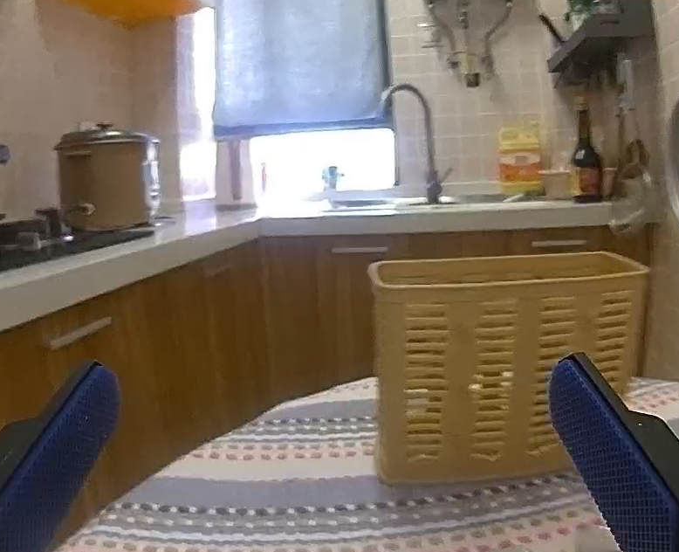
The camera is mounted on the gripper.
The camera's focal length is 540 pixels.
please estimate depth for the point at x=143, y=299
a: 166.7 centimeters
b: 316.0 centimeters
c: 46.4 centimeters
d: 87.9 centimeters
d: 87.9 centimeters

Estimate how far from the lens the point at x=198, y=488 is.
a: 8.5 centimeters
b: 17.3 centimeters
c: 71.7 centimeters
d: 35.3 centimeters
d: 35.3 centimeters

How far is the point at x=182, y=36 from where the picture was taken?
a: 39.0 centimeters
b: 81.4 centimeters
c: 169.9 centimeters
c: 169.9 centimeters

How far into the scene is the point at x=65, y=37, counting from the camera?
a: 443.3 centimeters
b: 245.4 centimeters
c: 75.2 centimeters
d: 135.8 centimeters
d: 135.8 centimeters

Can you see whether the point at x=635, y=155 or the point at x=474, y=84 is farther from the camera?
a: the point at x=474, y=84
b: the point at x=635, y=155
a: the point at x=474, y=84

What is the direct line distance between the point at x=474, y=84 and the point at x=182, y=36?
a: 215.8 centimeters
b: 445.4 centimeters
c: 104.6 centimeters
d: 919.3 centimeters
c: 104.6 centimeters

